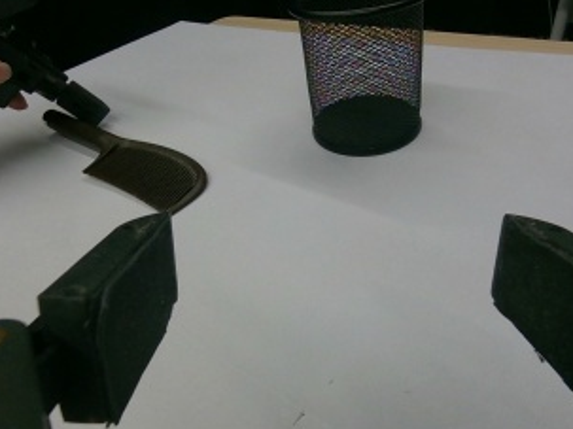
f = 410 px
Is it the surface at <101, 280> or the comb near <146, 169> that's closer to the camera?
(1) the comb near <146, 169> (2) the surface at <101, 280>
2
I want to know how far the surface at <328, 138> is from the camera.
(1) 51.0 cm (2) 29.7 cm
2
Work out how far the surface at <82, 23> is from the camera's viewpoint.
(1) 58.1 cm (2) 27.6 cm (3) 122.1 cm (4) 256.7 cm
3
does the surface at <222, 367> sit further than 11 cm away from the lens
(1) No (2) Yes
2
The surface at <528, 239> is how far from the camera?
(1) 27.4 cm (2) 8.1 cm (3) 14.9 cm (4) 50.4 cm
2
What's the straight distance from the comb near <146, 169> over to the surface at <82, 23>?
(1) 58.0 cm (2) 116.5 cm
2
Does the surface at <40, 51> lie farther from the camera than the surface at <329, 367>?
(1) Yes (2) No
1
